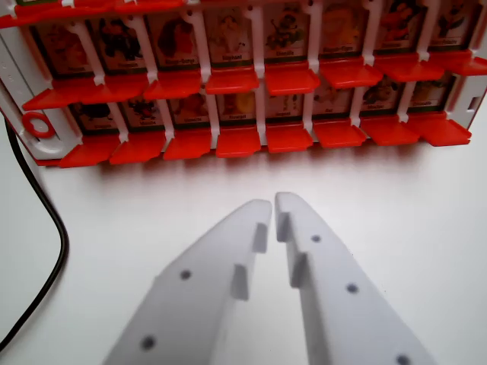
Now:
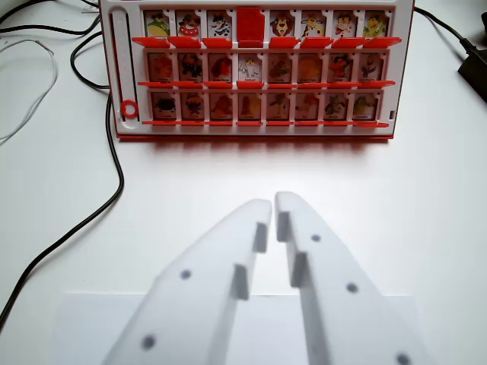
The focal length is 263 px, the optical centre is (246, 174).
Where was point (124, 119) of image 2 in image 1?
[37, 140]
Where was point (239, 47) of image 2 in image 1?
[202, 1]
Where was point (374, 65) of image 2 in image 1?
[463, 15]
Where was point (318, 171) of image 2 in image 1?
[345, 197]
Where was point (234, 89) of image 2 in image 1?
[205, 78]
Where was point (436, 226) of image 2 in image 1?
out of view
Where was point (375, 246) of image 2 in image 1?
[419, 310]
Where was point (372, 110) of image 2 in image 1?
[441, 93]
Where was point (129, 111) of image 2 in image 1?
[40, 128]
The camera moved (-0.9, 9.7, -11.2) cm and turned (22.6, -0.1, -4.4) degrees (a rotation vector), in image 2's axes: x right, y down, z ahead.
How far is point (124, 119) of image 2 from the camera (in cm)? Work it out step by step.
Match in image 1: (37, 140)
Lens distortion: small
Corrected for the turn = (37, 140) rotated by (-22.6, 0.1, 4.4) degrees = (34, 229)
Disparity in y = 229 − 119 = 110 px
Pixels from centre = 229 − 174 = 55 px
Depth = (focal length × move down − pixels from centre × move ahead) / disparity = (263 × 9.7 − 55 × (-11.2)) / 110 = (2551.1 − (-616)) / 110 = 3167.1 / 110 = 28.8 cm
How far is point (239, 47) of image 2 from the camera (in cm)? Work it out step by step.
Match in image 1: (202, 1)
Lens distortion: small
Corrected for the turn = (202, 1) rotated by (-22.6, 0.1, 4.4) degrees = (217, 122)
Disparity in y = 122 − 47 = 75 px
Pixels from centre = 122 − 174 = -52 px
Depth = (focal length × move down − pixels from centre × move ahead) / disparity = (263 × 9.7 − (-52) × (-11.2)) / 75 = (2551.1 − 582.4) / 75 = 1968.7 / 75 = 26.2 cm
